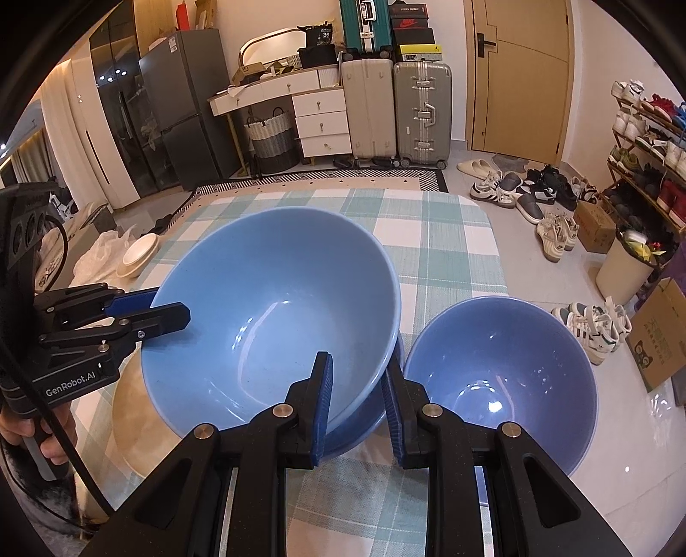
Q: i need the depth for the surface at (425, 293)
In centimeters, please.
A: 35.9
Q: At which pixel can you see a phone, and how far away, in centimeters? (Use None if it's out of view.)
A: None
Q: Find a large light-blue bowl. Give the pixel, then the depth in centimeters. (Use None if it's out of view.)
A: (275, 317), 21.3 centimeters
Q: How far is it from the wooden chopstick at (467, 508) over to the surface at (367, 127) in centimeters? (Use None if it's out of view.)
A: None
